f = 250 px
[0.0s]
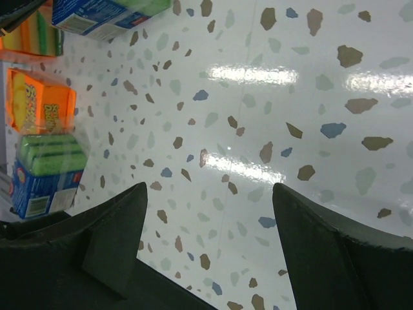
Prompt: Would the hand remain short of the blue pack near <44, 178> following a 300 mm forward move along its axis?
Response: No

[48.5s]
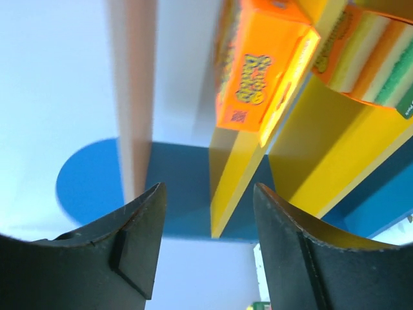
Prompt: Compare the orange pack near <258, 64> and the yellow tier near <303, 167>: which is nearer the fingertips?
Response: The orange pack

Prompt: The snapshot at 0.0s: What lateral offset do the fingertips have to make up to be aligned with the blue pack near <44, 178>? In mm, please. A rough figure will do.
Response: 241 mm left

